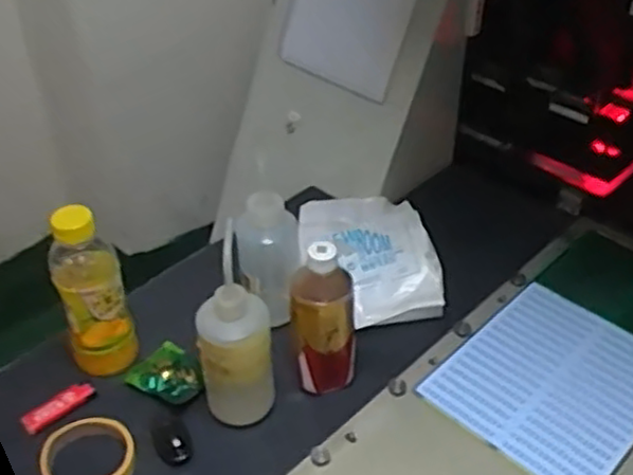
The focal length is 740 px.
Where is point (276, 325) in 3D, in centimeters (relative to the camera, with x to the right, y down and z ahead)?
(-4.8, 10.7, 90.8)

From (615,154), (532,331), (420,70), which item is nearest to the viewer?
(532,331)

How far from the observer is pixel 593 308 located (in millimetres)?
927

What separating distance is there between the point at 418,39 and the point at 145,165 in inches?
38.26

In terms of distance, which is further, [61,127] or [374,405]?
[61,127]

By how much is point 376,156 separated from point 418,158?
82mm

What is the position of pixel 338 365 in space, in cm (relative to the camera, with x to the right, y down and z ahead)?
(2.4, 14.3, 83.1)

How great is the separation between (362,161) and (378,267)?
0.26 m

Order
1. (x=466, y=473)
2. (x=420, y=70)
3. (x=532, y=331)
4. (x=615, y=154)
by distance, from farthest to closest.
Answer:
(x=615, y=154) → (x=420, y=70) → (x=532, y=331) → (x=466, y=473)

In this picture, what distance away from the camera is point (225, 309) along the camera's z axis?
732 mm

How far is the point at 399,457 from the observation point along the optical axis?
0.76 m

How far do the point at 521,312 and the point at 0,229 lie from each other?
4.469 feet

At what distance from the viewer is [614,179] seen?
1.17 metres

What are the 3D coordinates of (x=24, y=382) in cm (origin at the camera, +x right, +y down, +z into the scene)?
(-33.2, 16.5, 85.0)

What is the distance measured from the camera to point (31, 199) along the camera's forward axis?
182.0 centimetres

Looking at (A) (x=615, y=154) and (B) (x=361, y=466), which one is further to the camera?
(A) (x=615, y=154)

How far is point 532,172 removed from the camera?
1.18 m

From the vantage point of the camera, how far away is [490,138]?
49.73 inches

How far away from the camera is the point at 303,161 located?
47.42 inches

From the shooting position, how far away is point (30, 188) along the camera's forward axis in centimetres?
180.7

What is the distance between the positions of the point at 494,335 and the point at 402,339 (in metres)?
0.11

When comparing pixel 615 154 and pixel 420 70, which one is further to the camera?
pixel 615 154

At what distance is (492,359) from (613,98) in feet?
1.76
